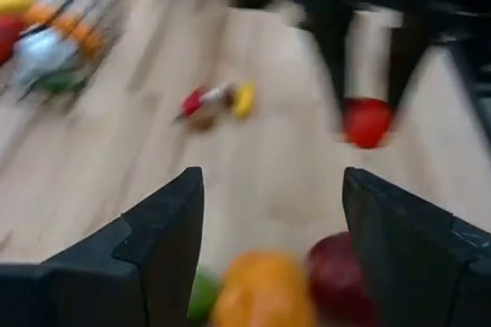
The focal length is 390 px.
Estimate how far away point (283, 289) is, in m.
0.242
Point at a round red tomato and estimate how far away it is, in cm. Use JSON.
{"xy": [368, 118], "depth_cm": 23.2}
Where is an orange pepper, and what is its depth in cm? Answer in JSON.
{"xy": [264, 301], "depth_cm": 23.7}
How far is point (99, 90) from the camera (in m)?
0.452
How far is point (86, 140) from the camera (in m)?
0.399
